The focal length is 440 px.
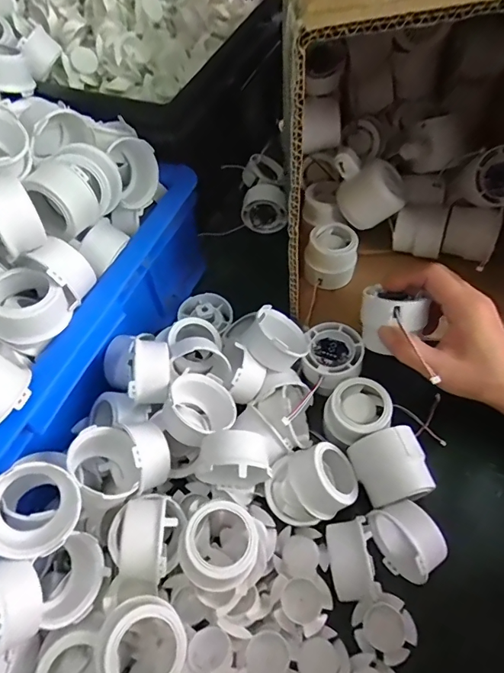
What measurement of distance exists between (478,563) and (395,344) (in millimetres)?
201

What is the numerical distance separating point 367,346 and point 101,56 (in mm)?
392

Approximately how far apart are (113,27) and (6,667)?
54.7 centimetres

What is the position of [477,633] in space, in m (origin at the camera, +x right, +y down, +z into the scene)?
(0.188, 0.248, 0.360)

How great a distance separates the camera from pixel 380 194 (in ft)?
1.398

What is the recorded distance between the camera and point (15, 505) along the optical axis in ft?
1.011

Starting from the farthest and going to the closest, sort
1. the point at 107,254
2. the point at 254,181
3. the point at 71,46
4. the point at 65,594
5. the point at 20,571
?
the point at 254,181 > the point at 71,46 > the point at 107,254 > the point at 65,594 > the point at 20,571

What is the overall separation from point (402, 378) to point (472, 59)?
37.1 cm

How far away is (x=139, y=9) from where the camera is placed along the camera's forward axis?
0.450 meters

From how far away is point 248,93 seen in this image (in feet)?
1.596

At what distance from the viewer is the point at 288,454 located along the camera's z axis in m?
0.347

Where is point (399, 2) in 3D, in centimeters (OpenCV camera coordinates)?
(10.1, -22.9, 30.2)

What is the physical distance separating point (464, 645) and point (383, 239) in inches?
15.25

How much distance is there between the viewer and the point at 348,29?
0.706ft

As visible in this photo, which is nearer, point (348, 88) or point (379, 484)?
point (379, 484)

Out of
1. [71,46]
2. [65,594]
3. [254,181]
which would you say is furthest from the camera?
[254,181]

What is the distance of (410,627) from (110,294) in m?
0.325

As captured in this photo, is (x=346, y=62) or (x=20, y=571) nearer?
(x=20, y=571)

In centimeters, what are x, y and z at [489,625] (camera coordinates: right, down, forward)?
(19.7, 24.0, 35.9)

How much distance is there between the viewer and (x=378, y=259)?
49.0 centimetres

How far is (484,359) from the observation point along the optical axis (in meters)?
0.326

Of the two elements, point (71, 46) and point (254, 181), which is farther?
point (254, 181)

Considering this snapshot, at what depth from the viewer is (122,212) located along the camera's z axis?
37.5cm
